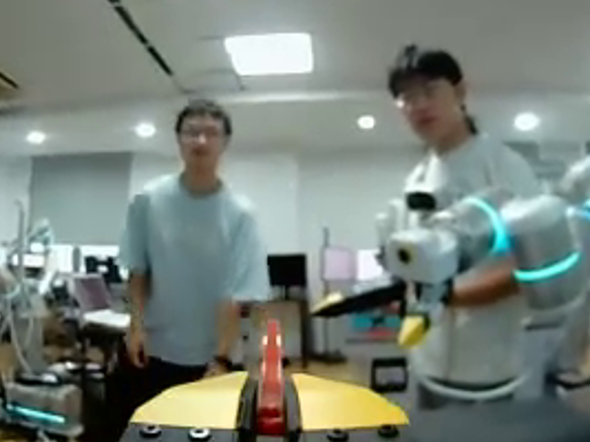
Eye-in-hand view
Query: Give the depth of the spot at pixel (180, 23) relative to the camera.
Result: 2.82 m
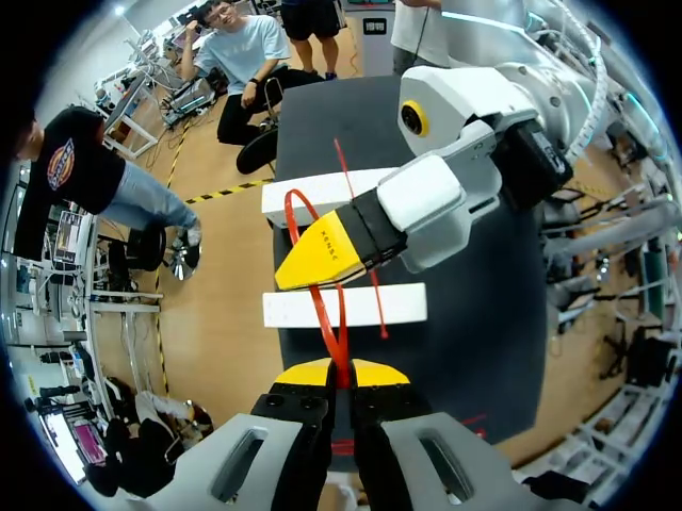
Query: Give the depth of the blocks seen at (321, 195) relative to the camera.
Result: 0.39 m
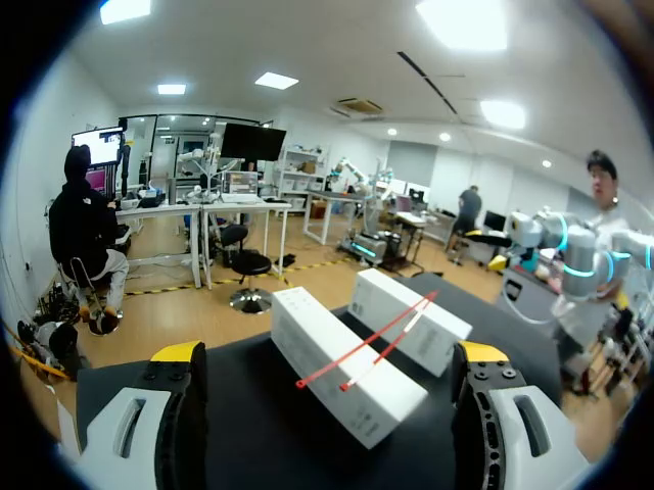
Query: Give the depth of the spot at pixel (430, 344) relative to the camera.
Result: 0.36 m
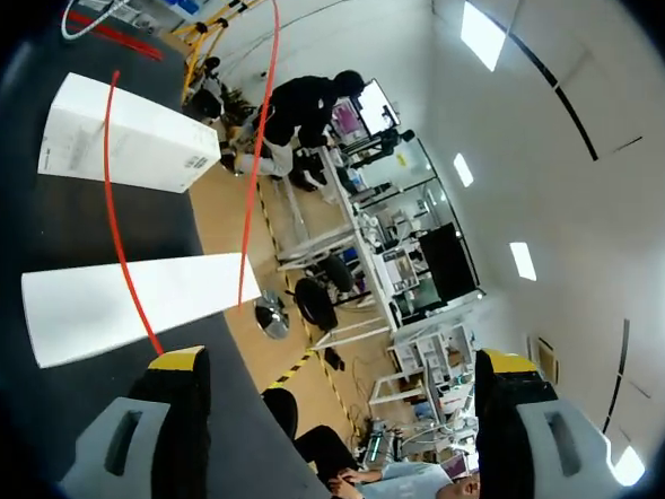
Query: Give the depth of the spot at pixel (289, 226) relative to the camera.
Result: 2.44 m
